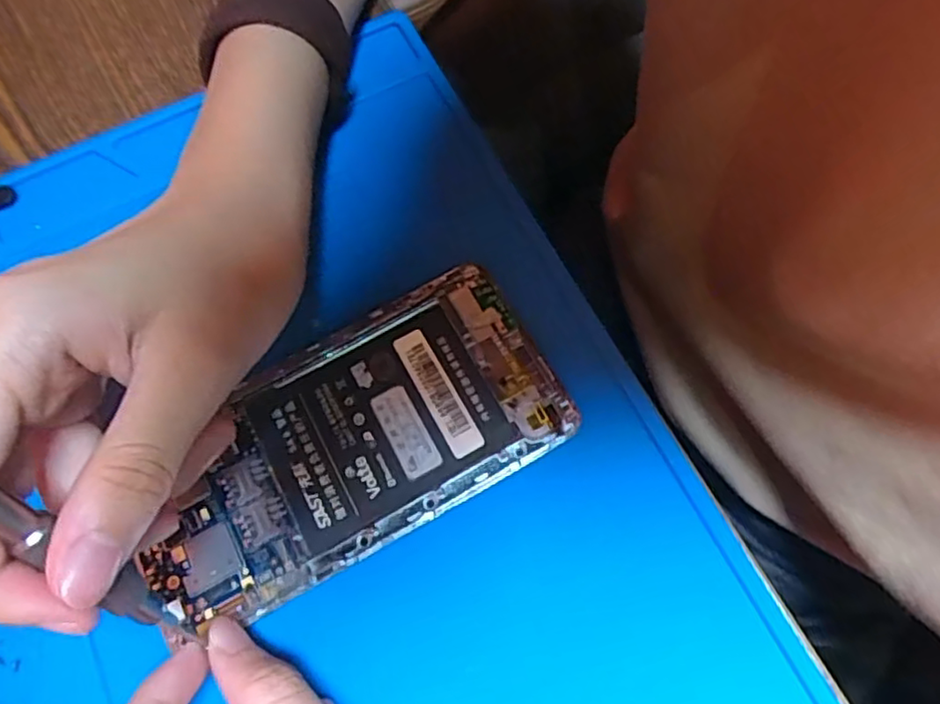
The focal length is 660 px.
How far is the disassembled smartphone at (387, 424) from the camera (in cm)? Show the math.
Edges: (137, 564), (533, 339)
Physical size parallel to the image plane ≈ 14.6 cm
Size in the image = √((533 − 137)² + (564 − 339)²) = 455 px
Depth = focal length × physical size ÷ size in the image = 660 × 14.6 ÷ 455 = 21.2 cm
